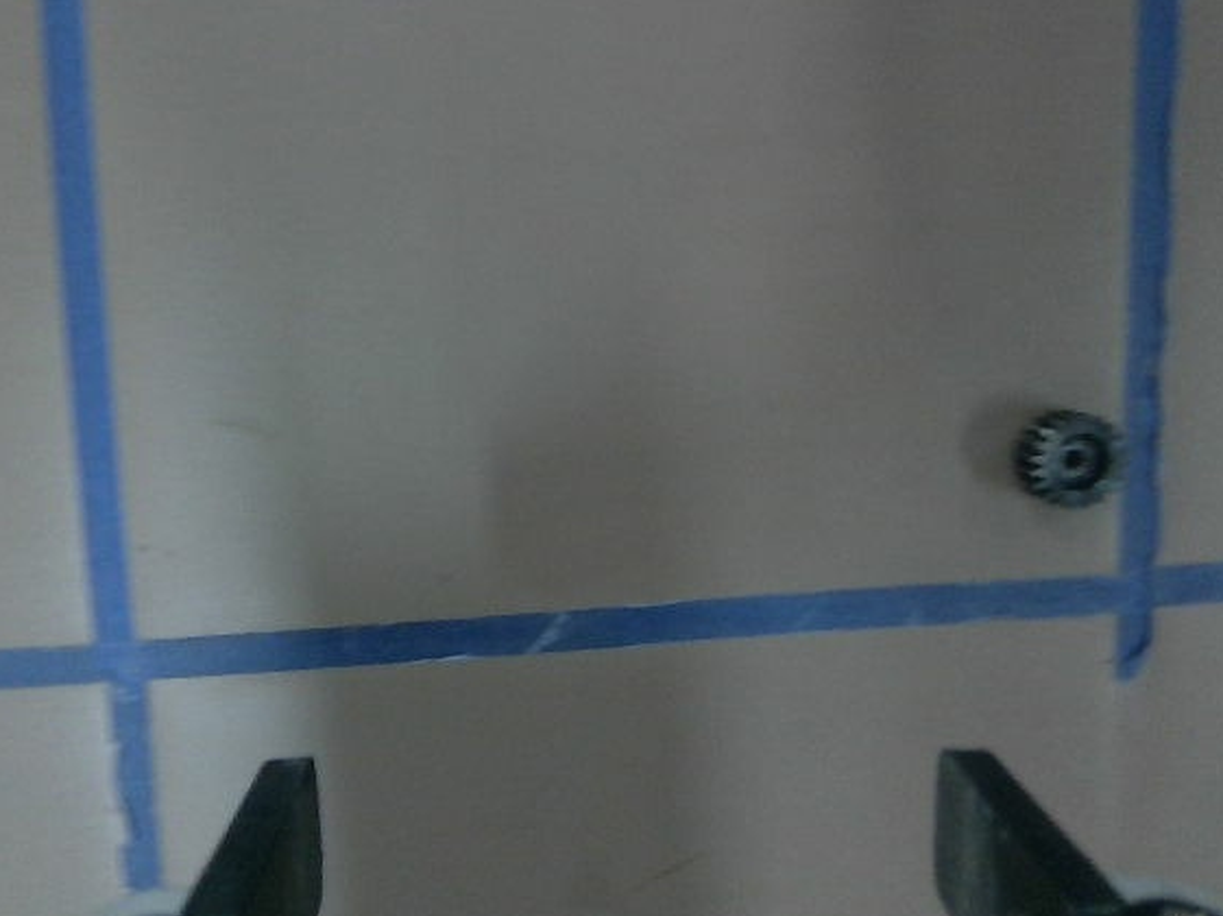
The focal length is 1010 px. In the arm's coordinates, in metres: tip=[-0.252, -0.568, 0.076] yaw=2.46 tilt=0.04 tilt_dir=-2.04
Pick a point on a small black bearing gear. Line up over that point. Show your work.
Small black bearing gear: at (1071, 456)
Where the gripper would land: (599, 626)
Gap right in the picture ~ 0.109 m
Gap up in the picture ~ 0.040 m
Picture right, in the arm's axes = (cos(yaw), sin(yaw)) = (cos(2.46), sin(2.46)) = (-0.777, 0.630)
Picture up, in the arm's axes = (-sin(yaw), cos(yaw)) = (-0.630, -0.777)
Move = gap right * picture right + gap up * picture up = 0.109 * (-0.777, 0.630) + 0.040 * (-0.630, -0.777) = (-0.110, 0.038) m
New position = tip + move = (-0.252, -0.568) + (-0.110, 0.038) = (-0.362, -0.530) m
Length of the move = sqrt((-0.110)**2 + 0.038**2) = 0.116 m
Lined up before the move (within 0.02 m)? 0.116 >= 0.02, so no
